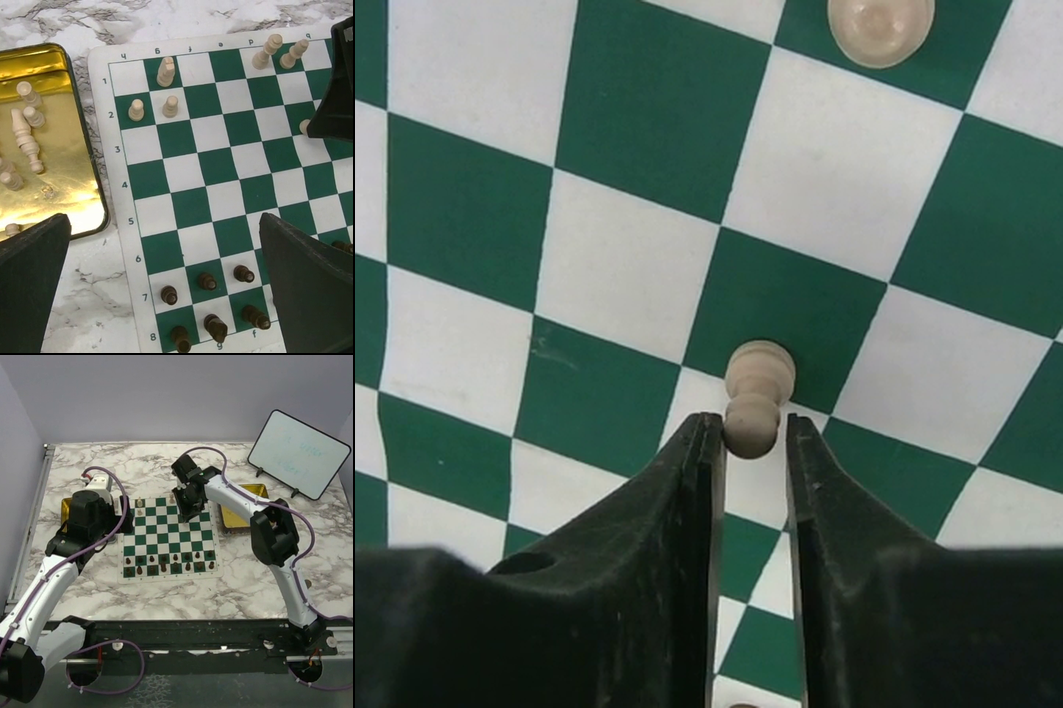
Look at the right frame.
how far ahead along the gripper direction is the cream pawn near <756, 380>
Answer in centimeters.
about 0.8 cm

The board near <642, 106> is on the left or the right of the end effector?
left

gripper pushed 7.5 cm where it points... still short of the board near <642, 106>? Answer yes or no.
no

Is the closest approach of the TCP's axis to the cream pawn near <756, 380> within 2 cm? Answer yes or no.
yes

